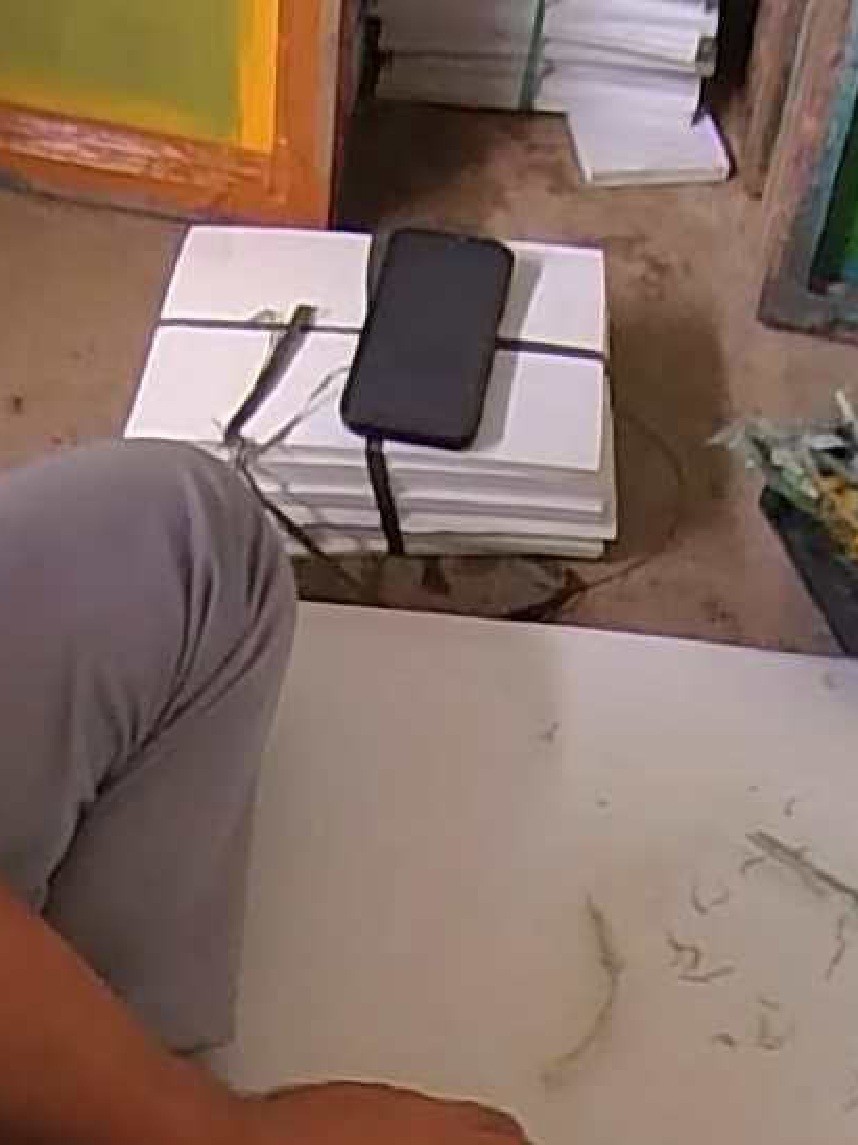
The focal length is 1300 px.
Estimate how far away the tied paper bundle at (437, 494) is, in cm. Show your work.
Edges: (126, 416), (614, 428)
Real size ≈ 30.6 cm
Apparent size = sqrt((614 - 126)^2 + (428 - 416)^2) = 488 px
Distance from the camera = focal length * real size / apparent size = 1300 * 30.6 / 488 = 81.5 cm
